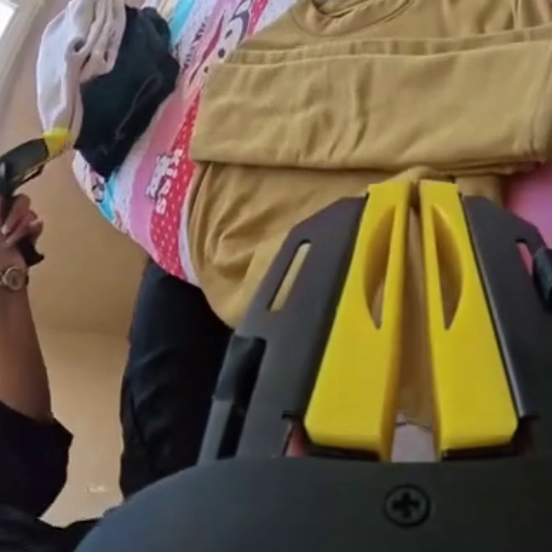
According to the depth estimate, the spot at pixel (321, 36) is 38.9 centimetres from the camera.
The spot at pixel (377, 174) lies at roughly 30.8 centimetres from the camera.
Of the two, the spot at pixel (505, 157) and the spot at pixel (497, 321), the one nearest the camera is the spot at pixel (497, 321).
